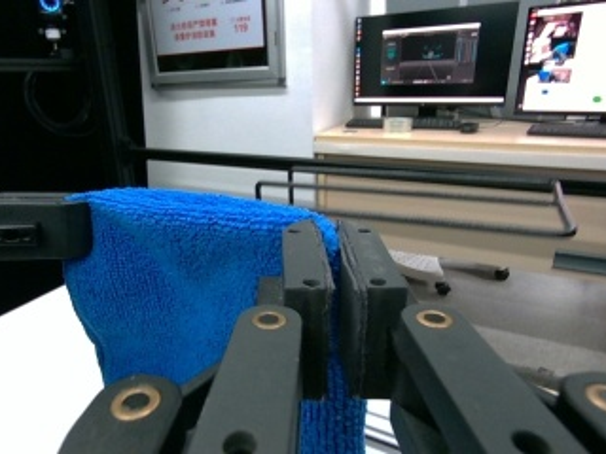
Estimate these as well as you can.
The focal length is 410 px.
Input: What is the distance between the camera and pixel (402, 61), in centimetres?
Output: It's roughly 168.3 centimetres from the lens.
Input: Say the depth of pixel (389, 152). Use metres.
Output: The depth is 1.372 metres.
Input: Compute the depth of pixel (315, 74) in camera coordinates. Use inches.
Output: Close to 56.8 inches.
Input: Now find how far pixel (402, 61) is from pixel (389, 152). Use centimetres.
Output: Looks like 54.1 centimetres.
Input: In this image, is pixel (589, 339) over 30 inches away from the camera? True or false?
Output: true
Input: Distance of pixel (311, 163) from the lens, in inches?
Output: 47.3 inches or so.
